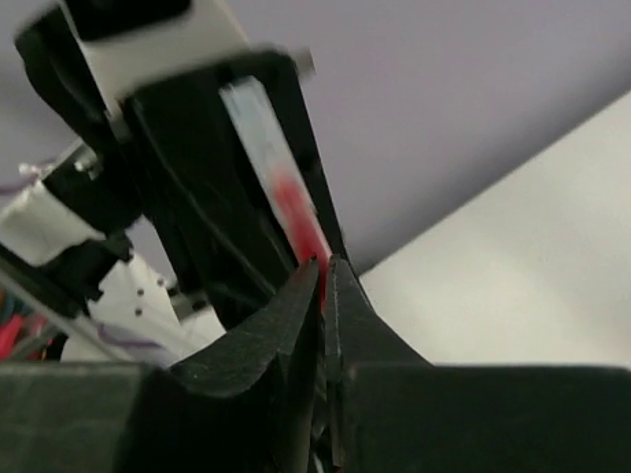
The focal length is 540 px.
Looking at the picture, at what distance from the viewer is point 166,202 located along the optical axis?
0.198 metres

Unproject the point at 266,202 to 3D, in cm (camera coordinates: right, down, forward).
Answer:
(-1.6, -1.2, 18.5)

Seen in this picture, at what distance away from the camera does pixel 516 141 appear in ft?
2.702

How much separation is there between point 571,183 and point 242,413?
0.751 metres

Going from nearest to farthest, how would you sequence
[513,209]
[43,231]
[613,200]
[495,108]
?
[43,231] → [613,200] → [513,209] → [495,108]

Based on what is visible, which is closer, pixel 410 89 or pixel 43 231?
pixel 43 231

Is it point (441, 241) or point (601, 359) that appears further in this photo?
point (441, 241)

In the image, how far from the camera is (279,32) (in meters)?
0.676

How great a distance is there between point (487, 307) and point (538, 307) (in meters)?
0.061

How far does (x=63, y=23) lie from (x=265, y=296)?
15.3cm

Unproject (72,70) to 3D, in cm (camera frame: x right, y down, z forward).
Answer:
(-10.8, -7.4, 24.0)

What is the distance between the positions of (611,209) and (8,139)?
746mm

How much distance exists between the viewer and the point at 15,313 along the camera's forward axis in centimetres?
138.1

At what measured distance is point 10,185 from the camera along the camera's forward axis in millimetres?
695

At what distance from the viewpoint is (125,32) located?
184mm

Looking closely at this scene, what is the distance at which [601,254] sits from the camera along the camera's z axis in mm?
602

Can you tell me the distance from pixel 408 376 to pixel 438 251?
74.9cm

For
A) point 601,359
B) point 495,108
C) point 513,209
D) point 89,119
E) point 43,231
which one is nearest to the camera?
point 89,119

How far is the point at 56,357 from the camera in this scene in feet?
4.051

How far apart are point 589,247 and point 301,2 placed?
0.462 metres

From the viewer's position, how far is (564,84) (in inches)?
31.27

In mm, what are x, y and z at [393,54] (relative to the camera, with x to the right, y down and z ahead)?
(106, -250, 719)
